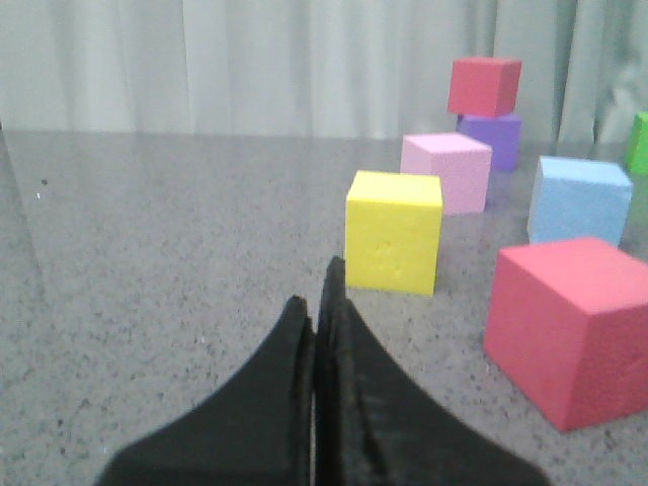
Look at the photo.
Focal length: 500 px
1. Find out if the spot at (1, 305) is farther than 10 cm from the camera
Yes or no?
yes
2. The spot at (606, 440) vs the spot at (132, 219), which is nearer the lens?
the spot at (606, 440)
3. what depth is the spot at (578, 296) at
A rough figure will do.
21 cm
